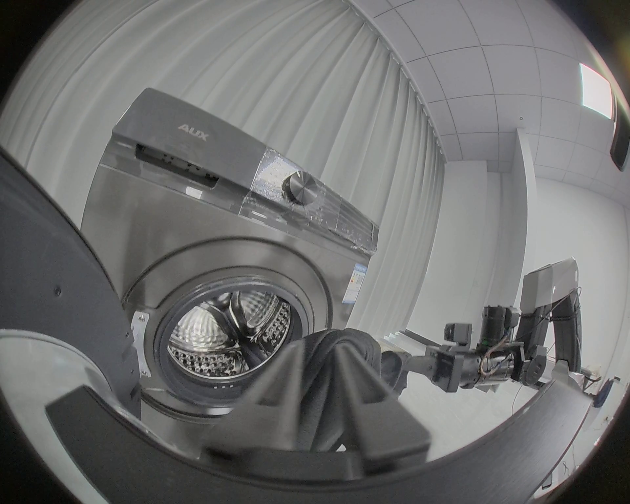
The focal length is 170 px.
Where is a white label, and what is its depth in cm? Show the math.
Position in the image: (357, 277)
Edges: (348, 303), (362, 265)
Size in pixels = sqrt((362 - 348)**2 + (303 - 265)**2) = 40 px
Real size ~ 11.7 cm
Depth = focal length * real size / size in pixels = 170 * 11.7 / 40 = 49.7 cm
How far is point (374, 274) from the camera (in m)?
1.312
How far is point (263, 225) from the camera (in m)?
0.271
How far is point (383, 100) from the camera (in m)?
1.043
